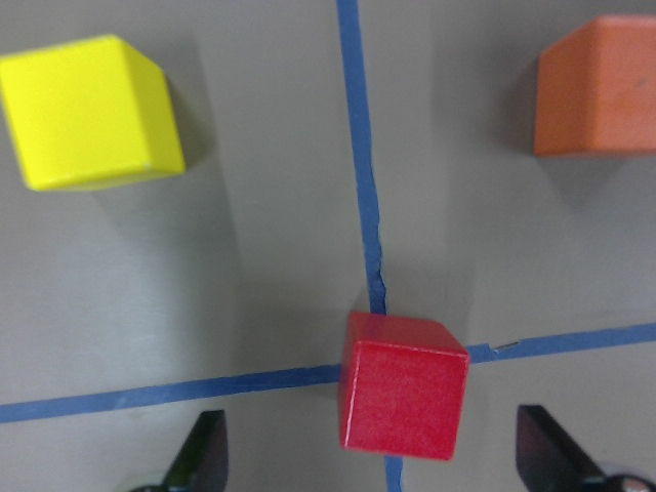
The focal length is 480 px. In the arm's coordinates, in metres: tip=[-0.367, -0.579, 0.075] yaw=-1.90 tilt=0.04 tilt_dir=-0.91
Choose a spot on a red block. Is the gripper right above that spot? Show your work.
Red block: pixel (404, 364)
Where the gripper would land: (359, 379)
Error right in the picture: about 0.018 m
Error up in the picture: about 0.005 m
Picture right, in the arm's axes = (cos(yaw), sin(yaw)) = (cos(-1.90), sin(-1.90)) = (-0.323, -0.946)
Picture up, in the arm's axes = (-sin(yaw), cos(yaw)) = (0.946, -0.323)
Move = error right * picture right + error up * picture up = 0.018 * (-0.323, -0.946) + 0.005 * (0.946, -0.323) = (-0.001, -0.019) m
Goal = tip + move = (-0.367, -0.579) + (-0.001, -0.019) = (-0.368, -0.598) m
Distance to move = sqrt((-0.001)^2 + (-0.019)^2) = 0.019 m
Lined up (within 0.02 m)? 0.019 < 0.02, so yes
